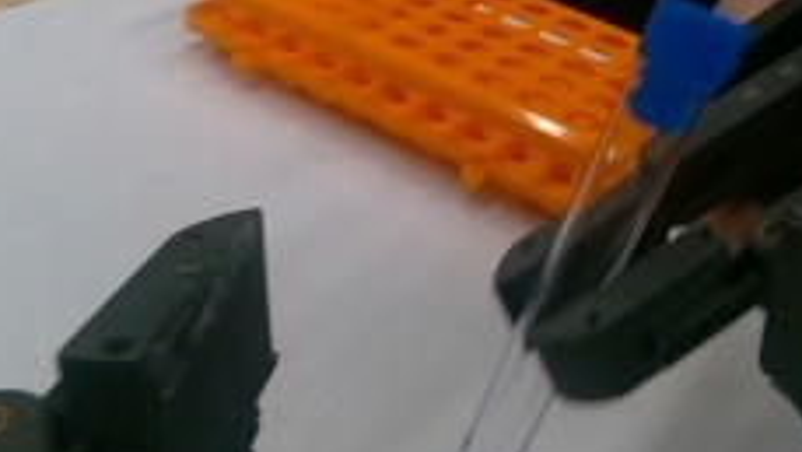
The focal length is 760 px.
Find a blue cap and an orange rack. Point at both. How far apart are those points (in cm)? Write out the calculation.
Blue cap: at (691, 43), depth: about 12.1 cm
Orange rack: at (411, 43), depth: about 35.0 cm
Gap in the image plane: about 8.2 cm
Depth gap = 35.0 - 12.1 = 22.9 cm
Distance = sqrt(gap in the image plane^2 + depth gap^2) = sqrt(8.2^2 + 22.9^2) = 24.3 cm
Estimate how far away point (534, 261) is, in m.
0.159
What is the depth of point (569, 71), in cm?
35.1
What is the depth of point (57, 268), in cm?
27.1
